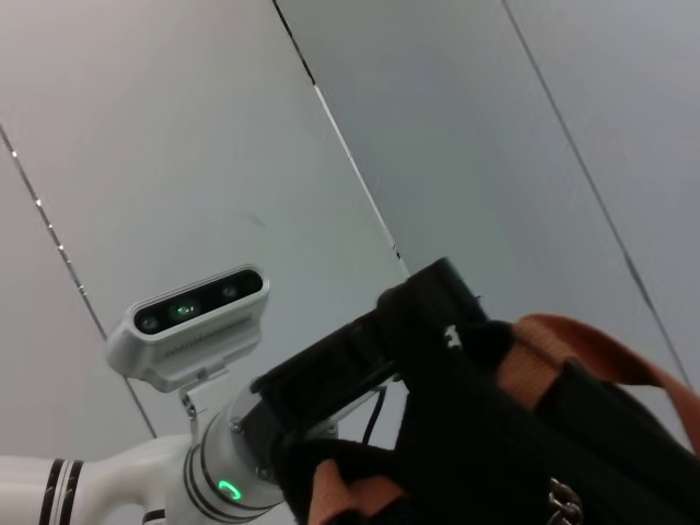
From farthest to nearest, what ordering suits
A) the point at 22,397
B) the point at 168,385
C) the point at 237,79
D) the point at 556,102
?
1. the point at 237,79
2. the point at 22,397
3. the point at 556,102
4. the point at 168,385

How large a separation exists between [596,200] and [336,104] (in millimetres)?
457

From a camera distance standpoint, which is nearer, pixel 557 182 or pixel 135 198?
pixel 557 182

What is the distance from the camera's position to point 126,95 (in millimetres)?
892

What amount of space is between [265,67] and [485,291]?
45.1cm

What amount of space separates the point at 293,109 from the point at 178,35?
184mm

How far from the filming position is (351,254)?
96.6cm

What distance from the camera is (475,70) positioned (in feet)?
2.21

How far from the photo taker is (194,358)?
0.38 m

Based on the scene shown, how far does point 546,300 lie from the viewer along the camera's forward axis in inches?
29.06

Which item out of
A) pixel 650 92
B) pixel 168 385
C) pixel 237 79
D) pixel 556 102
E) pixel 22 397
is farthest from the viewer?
pixel 237 79

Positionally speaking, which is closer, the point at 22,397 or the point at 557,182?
the point at 557,182

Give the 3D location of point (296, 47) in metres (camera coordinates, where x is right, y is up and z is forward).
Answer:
(-0.089, 0.318, 0.977)

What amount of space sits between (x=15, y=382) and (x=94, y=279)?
151 mm

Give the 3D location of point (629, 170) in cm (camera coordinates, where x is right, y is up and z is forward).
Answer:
(22.9, 7.9, 56.3)

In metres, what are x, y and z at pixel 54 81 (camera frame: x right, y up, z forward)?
(-0.392, 0.236, 0.865)

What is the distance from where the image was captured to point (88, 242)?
85.2cm

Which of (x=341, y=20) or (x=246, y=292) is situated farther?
(x=341, y=20)

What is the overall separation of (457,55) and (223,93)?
1.258 feet

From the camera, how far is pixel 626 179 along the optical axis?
1.869 ft

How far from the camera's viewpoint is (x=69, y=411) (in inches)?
32.21

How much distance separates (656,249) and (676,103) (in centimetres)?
13.4

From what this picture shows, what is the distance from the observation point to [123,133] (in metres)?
0.88
